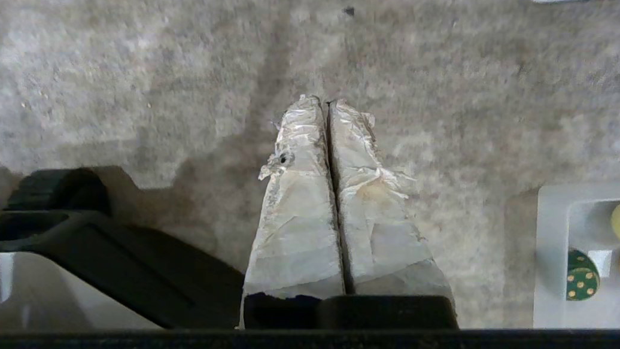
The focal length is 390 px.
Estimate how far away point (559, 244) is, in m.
0.45
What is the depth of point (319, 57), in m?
0.48
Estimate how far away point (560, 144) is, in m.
0.49
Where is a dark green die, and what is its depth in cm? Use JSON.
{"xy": [582, 275], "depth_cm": 46.7}
